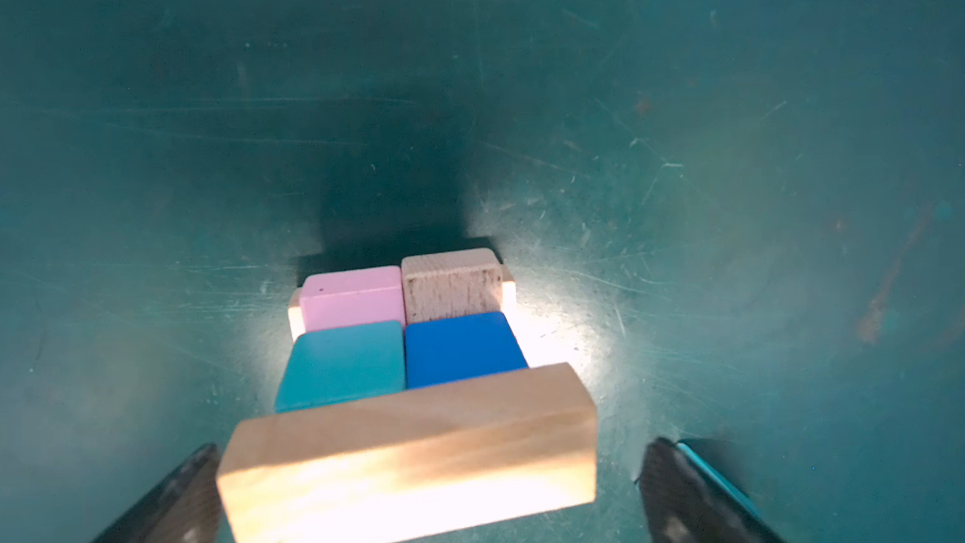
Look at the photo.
Operator: Side of the teal cube seen at <346, 365> with respect to the end effector: left or right?
Robot: Left.
Operator: State the up/down offset of the teal cube seen at <346, 365> from the gripper's pointing line in the gripper frame. Roughly is fine.
Robot: Up: 1 cm.
Operator: Give the depth of the teal cube seen at <346, 365> relative to the camera. Roughly is fine.
Robot: 11 cm.
